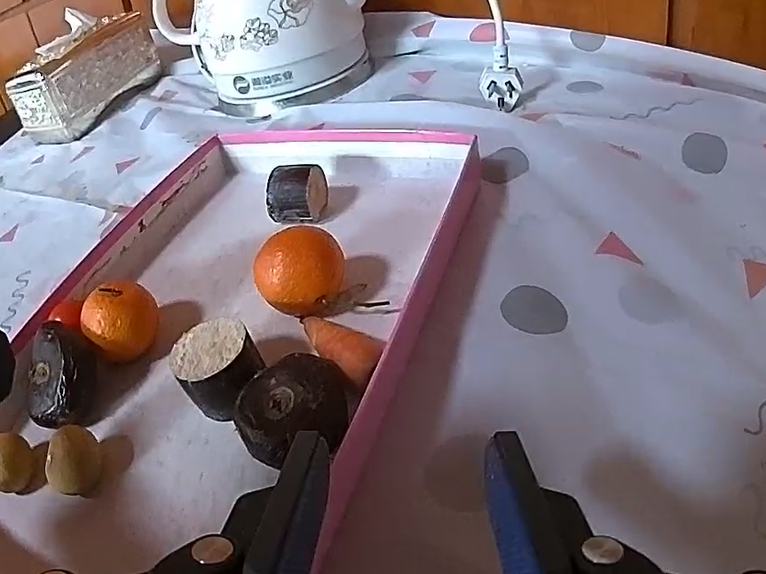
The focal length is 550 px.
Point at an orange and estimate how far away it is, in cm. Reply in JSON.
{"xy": [301, 263], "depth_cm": 22.8}
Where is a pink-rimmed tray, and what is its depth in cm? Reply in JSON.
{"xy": [399, 191], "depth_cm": 31.8}
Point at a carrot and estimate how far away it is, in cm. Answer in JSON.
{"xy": [345, 347], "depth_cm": 21.1}
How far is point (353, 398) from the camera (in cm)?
19.9
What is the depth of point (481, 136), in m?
0.34
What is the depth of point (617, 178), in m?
0.30
